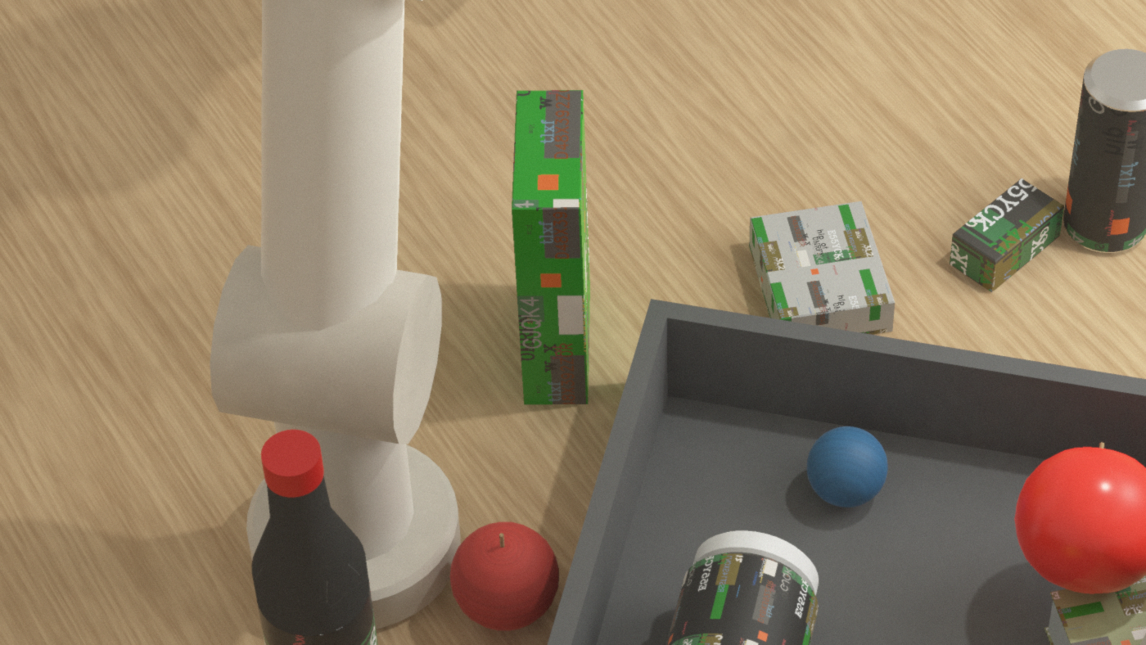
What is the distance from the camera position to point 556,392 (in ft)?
5.805

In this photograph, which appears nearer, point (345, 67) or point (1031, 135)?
point (345, 67)

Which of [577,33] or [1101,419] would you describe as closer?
[1101,419]

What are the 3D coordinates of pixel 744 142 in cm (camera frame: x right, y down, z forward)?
(11.2, -11.8, 192.1)

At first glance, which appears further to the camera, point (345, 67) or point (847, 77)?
point (847, 77)

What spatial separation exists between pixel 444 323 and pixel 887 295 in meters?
0.275

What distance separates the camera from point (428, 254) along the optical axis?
6.114 feet

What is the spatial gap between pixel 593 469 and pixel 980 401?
232 mm

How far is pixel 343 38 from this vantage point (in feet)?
4.744

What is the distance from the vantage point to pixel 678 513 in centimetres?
171.8

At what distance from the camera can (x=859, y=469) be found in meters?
1.684

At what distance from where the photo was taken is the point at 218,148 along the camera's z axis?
1.931 meters

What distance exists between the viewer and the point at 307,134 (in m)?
1.473

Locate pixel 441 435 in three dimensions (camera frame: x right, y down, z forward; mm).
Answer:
(-79, 68, 1766)

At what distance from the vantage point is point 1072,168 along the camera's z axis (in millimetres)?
1818

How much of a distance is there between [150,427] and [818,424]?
1.327ft

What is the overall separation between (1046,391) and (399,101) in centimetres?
44.0
